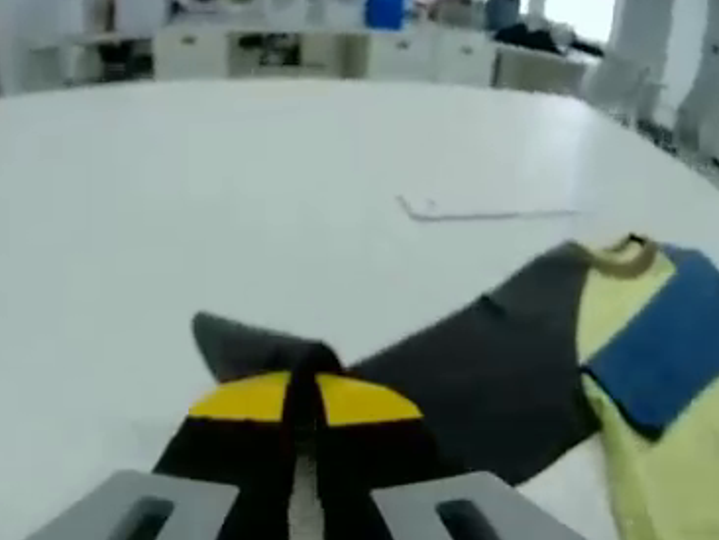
depth from camera for pixel (8, 2)
(in m)

about 1.33 metres

Which is closer to where the photo was taken from, pixel (509, 81) or pixel (649, 236)?

pixel (649, 236)

I need to know if pixel (128, 18) is closer than 2.5 metres to the camera.

yes

Which is further off, pixel (260, 415) or pixel (103, 354)?

pixel (103, 354)

camera to pixel (454, 71) distance pls
(in m)

about 2.17 metres

